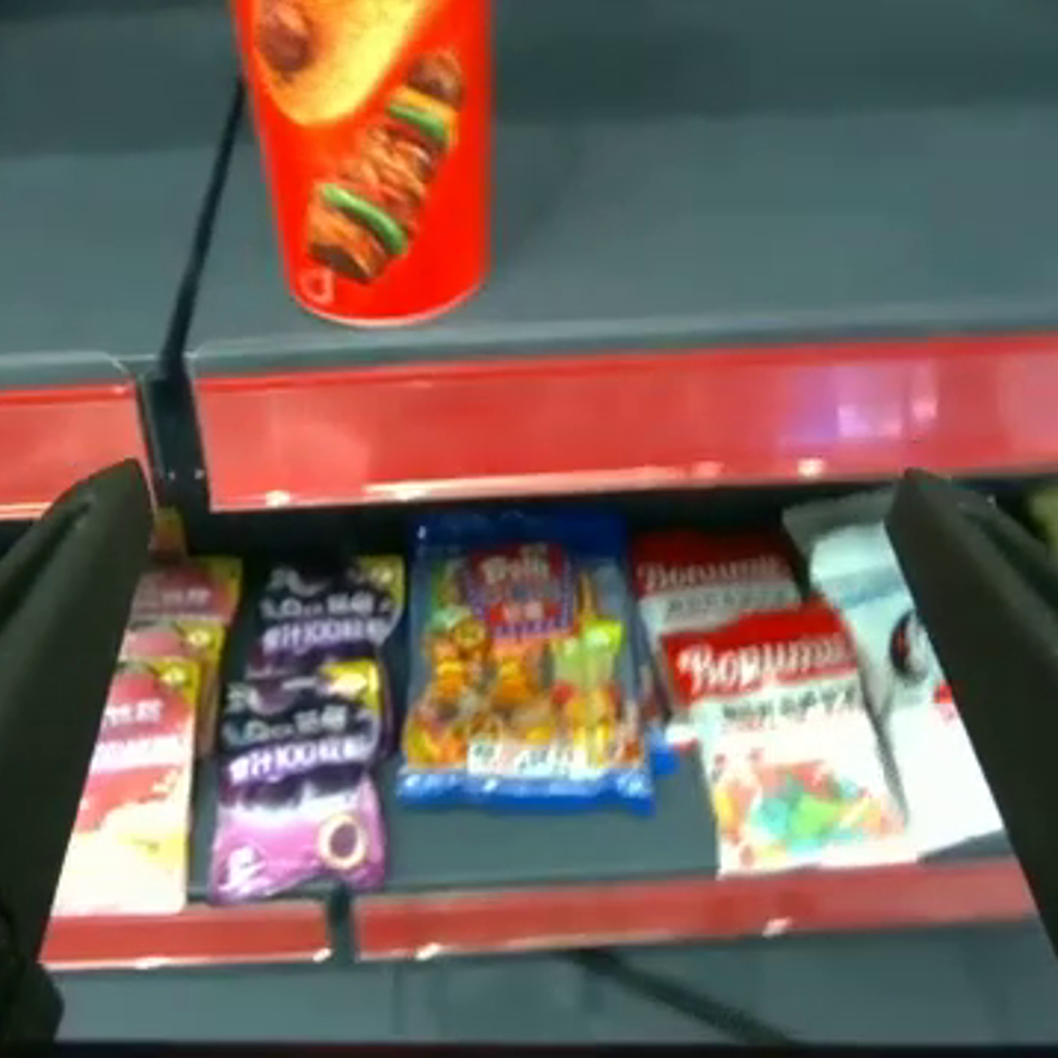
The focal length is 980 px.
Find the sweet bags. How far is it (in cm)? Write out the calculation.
Location: (515, 660)
Edge pixels: (412, 660), (636, 660)
Span in the image = 636 - 412 = 224 px
True span ≈ 15.0 cm
Depth = focal length · true span / span in the image = 980 · 15.0 / 224 = 65.6 cm
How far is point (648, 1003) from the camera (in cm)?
91.1
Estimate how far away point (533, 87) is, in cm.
39.9
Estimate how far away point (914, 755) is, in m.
0.615
